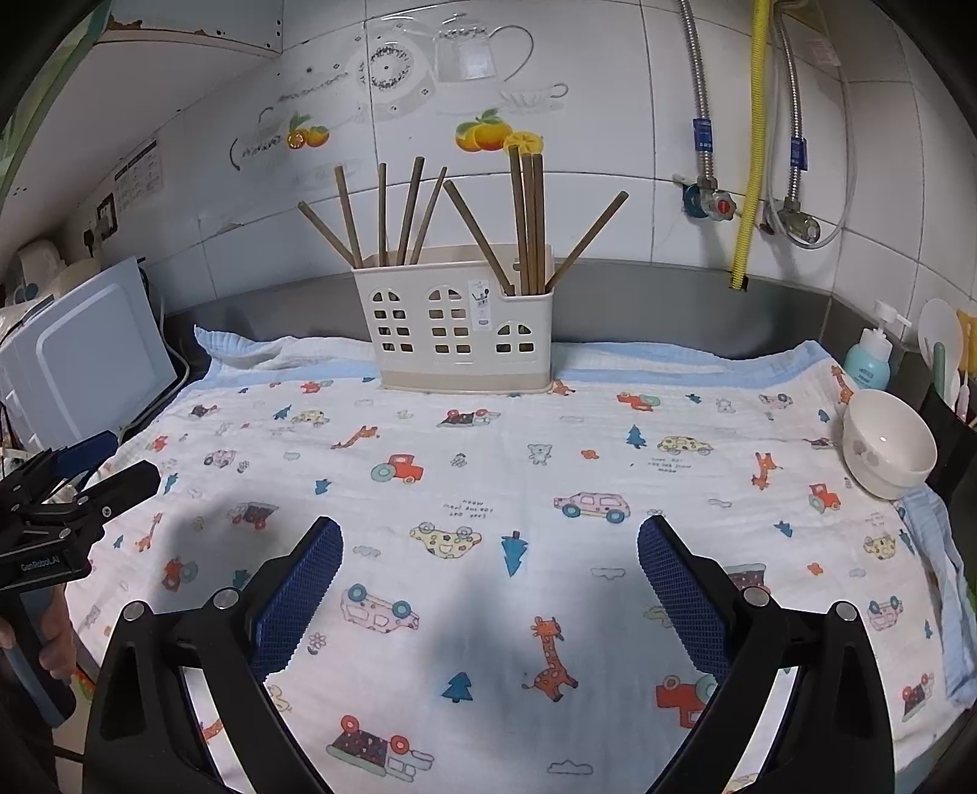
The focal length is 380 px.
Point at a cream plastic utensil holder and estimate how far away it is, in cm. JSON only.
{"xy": [446, 329], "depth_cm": 35.7}
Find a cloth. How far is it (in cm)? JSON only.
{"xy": [490, 641], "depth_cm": 18.8}
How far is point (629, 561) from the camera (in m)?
0.223
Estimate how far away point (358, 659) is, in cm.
17.8
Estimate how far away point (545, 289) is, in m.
0.329
